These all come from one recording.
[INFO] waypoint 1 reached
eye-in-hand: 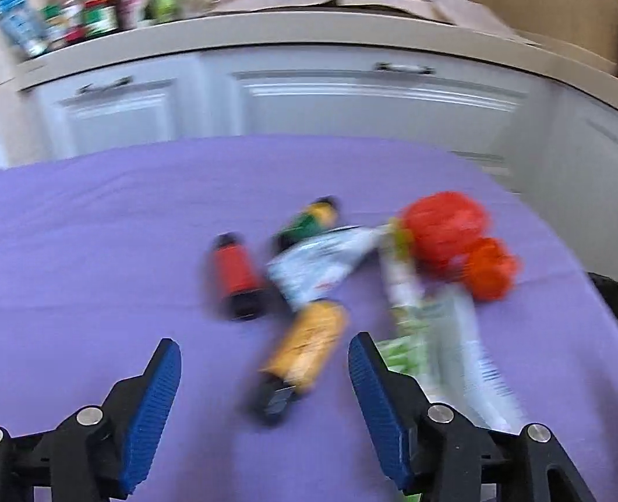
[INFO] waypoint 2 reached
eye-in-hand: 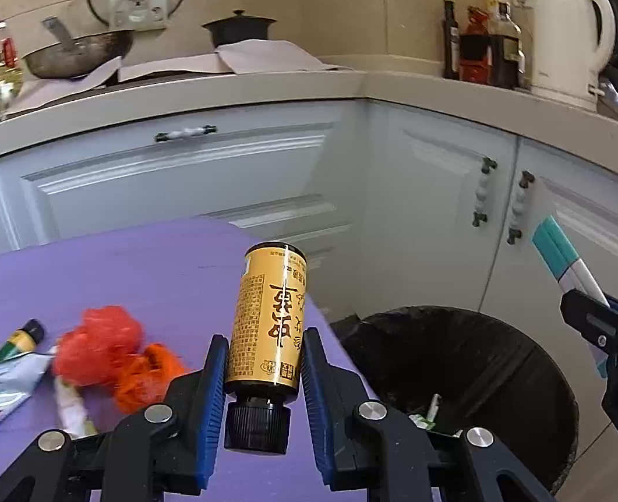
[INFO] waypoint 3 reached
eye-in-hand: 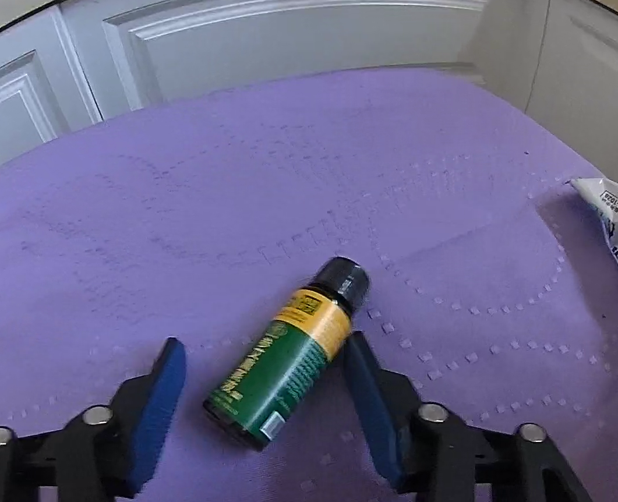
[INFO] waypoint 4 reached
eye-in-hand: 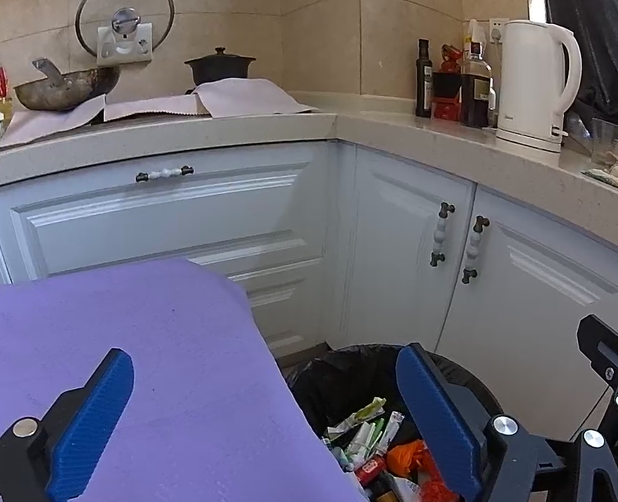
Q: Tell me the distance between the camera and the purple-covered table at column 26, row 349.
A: The camera is 28.0 centimeters from the purple-covered table at column 26, row 349.
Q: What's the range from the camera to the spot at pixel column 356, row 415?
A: Depth: 43.8 centimeters.
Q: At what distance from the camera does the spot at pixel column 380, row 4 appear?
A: 80.5 centimeters.
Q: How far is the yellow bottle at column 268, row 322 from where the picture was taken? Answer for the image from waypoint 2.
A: The camera is 11.0 centimeters from the yellow bottle at column 268, row 322.
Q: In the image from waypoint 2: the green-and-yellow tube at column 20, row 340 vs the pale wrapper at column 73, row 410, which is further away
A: The farther one is the green-and-yellow tube.
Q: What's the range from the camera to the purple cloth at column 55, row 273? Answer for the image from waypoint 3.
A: Depth: 14.4 centimeters.
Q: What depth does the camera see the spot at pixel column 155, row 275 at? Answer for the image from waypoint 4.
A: It's about 43.6 centimeters away.
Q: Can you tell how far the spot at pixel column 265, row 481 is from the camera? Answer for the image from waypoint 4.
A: Its depth is about 20.2 centimeters.
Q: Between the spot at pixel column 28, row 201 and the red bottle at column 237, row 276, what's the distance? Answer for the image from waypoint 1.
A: I'd say 31.2 centimeters.
